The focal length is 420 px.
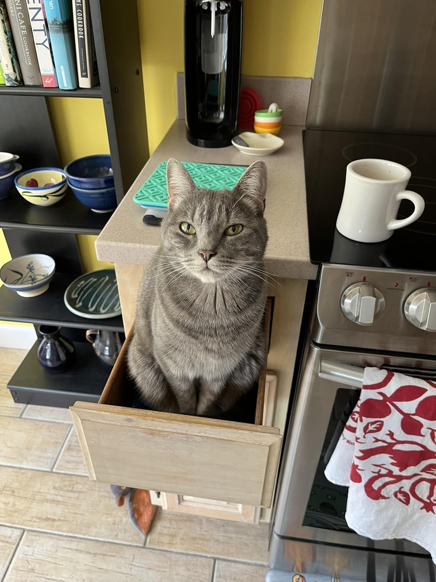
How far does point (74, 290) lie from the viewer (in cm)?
159

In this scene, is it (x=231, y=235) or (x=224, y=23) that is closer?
(x=231, y=235)

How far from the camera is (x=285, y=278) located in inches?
34.5

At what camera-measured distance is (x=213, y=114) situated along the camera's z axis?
4.04ft

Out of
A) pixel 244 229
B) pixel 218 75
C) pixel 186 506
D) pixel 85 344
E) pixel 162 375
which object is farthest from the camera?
pixel 85 344

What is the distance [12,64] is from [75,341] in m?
1.17

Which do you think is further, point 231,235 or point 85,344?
point 85,344

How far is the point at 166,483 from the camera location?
2.75ft

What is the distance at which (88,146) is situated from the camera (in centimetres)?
148

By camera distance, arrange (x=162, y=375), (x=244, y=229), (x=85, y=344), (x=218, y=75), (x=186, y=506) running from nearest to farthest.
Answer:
(x=244, y=229) → (x=162, y=375) → (x=218, y=75) → (x=186, y=506) → (x=85, y=344)

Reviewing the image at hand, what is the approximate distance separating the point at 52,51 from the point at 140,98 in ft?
0.98

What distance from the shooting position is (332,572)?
1327mm

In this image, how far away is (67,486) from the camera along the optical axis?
1.56 metres

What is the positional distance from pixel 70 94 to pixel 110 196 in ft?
0.98

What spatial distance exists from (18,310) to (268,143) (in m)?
1.07

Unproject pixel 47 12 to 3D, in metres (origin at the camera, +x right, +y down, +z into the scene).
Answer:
(-0.42, -0.69, 1.03)

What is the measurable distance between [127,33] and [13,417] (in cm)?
153

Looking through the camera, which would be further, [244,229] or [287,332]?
[287,332]

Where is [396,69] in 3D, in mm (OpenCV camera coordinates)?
(535, -666, 1255)

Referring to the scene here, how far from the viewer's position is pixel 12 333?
2037mm

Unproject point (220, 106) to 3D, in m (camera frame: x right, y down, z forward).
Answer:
(0.01, -0.54, 1.22)

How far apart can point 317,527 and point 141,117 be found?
133cm

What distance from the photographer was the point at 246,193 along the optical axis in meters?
0.77
